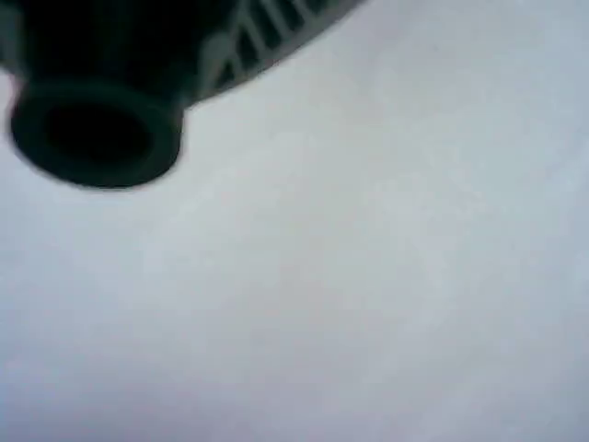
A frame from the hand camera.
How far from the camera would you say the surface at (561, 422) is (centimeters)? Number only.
24.5
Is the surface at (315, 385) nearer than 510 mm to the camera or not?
Yes
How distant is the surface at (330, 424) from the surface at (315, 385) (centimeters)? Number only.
2.7
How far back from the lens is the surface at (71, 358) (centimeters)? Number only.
23.0
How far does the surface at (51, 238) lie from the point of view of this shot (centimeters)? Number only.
21.3
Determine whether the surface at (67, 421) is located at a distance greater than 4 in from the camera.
Yes
